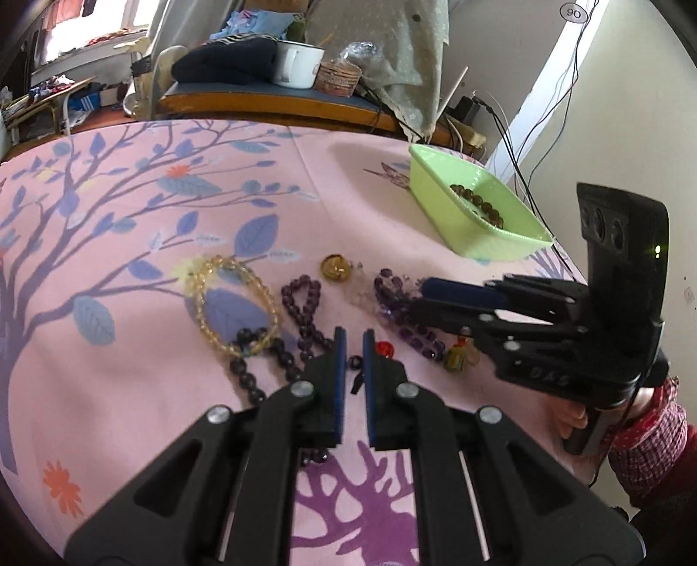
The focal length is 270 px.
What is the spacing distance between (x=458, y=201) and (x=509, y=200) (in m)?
0.180

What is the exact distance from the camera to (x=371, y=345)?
0.106 metres

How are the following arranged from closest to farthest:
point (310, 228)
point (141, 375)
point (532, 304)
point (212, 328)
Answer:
1. point (141, 375)
2. point (212, 328)
3. point (532, 304)
4. point (310, 228)

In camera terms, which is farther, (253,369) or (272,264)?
(272,264)

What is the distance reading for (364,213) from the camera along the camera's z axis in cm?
25.0

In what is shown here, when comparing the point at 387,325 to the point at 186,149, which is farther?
the point at 186,149

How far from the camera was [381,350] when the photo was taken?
0.150 metres

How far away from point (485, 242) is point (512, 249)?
5.2 cm

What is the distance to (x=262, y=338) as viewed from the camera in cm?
13.3

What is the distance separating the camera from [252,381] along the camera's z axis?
11.9 centimetres

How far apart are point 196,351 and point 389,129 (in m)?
0.481

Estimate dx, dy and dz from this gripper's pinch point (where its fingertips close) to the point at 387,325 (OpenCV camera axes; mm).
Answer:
(23, -2, 43)

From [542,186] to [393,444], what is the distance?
0.734 metres

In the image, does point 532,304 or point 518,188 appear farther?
point 518,188

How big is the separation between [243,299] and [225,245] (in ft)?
0.154

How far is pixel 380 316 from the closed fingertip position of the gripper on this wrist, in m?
0.050

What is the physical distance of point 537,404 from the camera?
16.7cm

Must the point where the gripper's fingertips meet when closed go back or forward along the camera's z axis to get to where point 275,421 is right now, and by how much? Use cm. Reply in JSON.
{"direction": "back", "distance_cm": 6.8}

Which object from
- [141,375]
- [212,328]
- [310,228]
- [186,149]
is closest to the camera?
[141,375]

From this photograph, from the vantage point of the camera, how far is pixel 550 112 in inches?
18.04

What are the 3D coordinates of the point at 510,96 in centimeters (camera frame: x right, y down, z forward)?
(37.2, -42.5, 44.9)

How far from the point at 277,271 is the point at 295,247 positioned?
28 millimetres

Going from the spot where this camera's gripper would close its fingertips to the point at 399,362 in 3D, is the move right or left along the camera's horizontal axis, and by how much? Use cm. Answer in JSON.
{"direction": "right", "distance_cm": 1.7}

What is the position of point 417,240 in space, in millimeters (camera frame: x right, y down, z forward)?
(60, -32, 249)

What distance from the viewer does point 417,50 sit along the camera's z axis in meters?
0.350

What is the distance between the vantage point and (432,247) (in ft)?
0.824

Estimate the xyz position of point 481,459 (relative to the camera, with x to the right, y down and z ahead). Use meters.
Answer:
(0.034, 0.049, 0.053)
